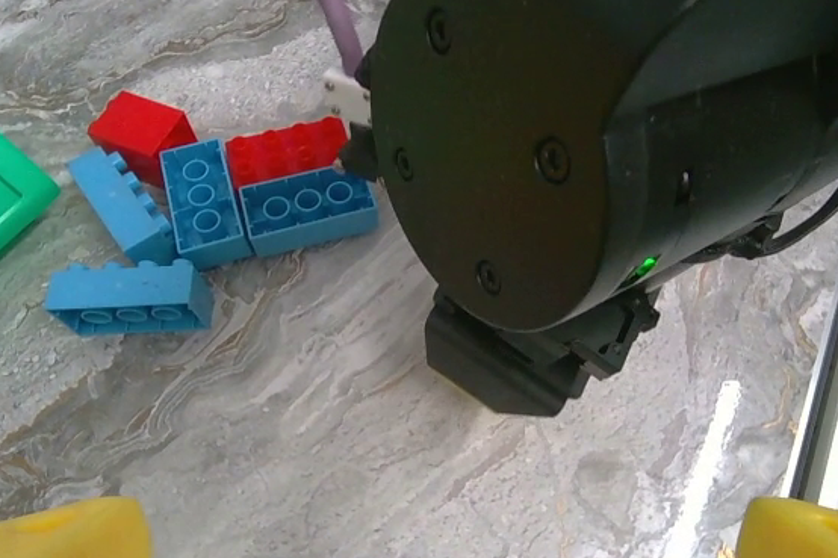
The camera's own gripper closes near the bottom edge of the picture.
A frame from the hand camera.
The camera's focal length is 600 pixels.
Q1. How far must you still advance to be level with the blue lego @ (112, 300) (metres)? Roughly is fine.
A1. 0.17 m

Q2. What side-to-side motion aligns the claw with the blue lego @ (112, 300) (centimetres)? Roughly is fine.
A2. 15 cm left

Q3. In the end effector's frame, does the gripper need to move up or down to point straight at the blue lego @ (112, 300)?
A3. down

